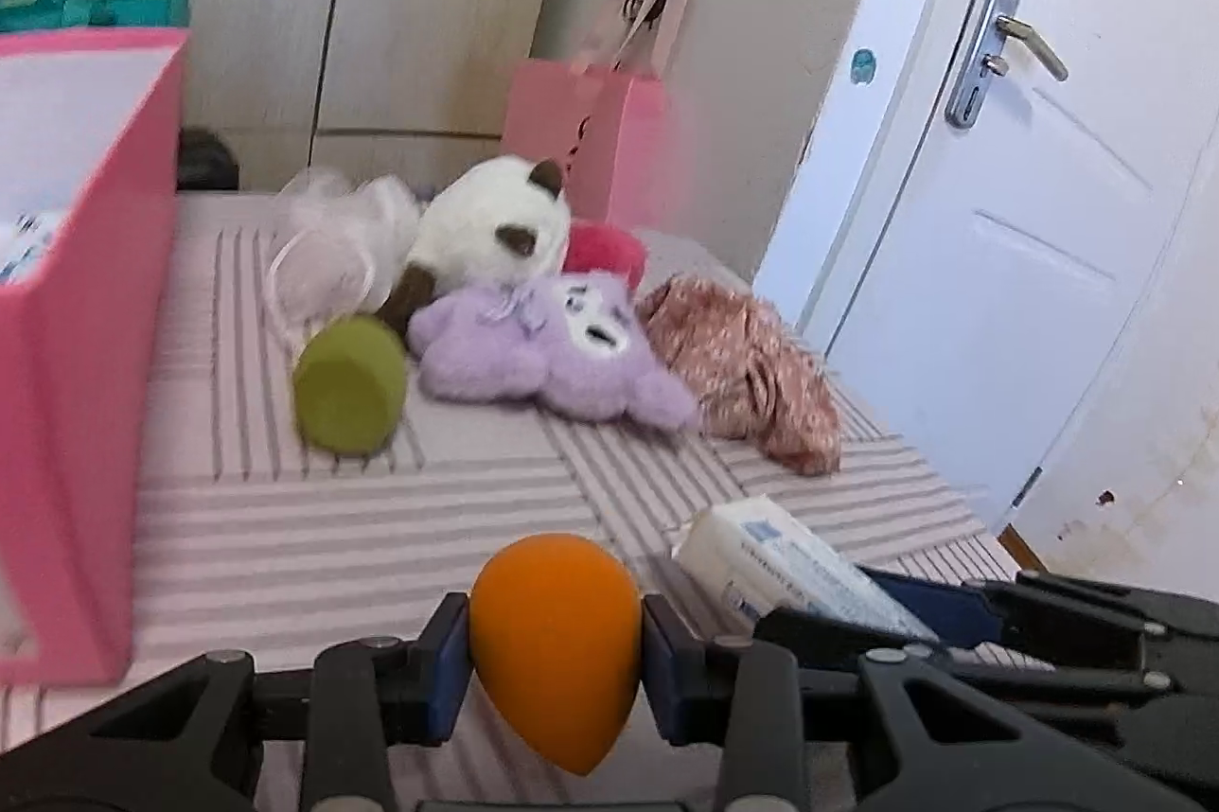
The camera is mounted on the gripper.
[request] How far back from the lens is the orange egg-shaped sponge at [553, 606]?
[reply] 13.6 cm
[request] More than 5.9 cm wide: is that true of the green sponge at [348, 375]?
[reply] Nope
[request] How much length does the purple plush have?
[reply] 10.0 cm
